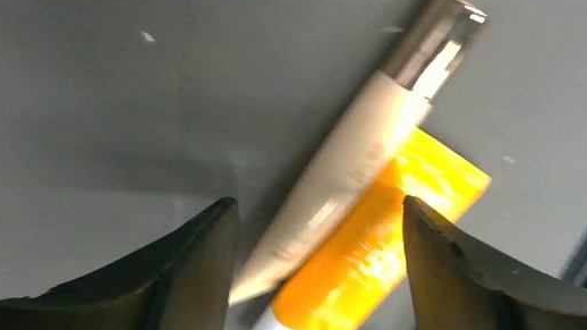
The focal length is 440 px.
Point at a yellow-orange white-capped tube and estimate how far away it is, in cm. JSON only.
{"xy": [324, 303], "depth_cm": 16.5}
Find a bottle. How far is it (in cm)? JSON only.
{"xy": [392, 104], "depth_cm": 13.0}
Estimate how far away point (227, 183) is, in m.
0.152
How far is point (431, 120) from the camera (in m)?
0.155
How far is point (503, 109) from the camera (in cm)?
15.9
